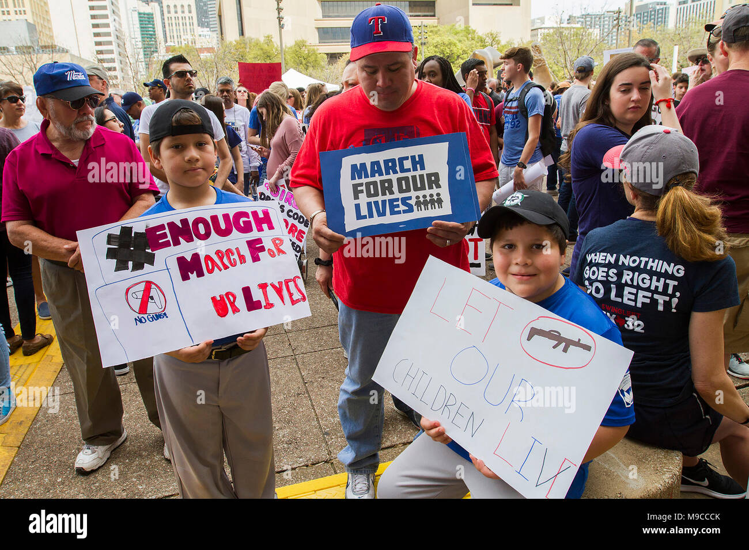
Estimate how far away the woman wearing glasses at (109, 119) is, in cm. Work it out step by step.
Endpoints: (94, 112), (123, 125)
Real size ≈ 32.4 cm
Size in pixels = √((123 − 94)² + (125 − 112)²) = 32 px
Focal length ≈ 490 px
Distance = focal length × real size / size in pixels = 490 × 32.4 / 32 = 496.1 cm
